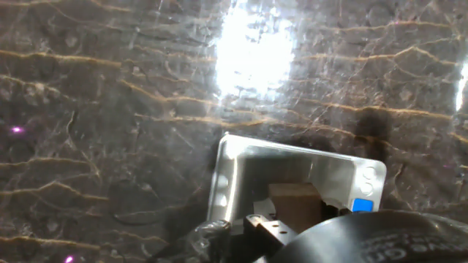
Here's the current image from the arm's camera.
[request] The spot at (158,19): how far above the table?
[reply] 0.0 centimetres
